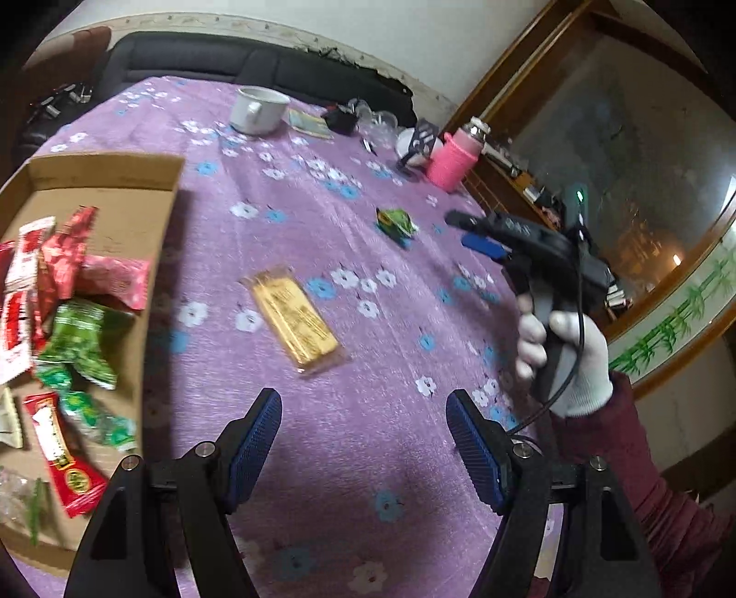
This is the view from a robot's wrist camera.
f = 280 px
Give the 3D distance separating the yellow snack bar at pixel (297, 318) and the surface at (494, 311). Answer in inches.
11.3 inches
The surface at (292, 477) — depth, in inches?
5.4 inches
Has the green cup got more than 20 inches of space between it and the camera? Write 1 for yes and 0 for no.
Not in the image
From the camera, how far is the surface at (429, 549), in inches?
5.6 inches
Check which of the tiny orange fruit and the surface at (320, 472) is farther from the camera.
Not in the image
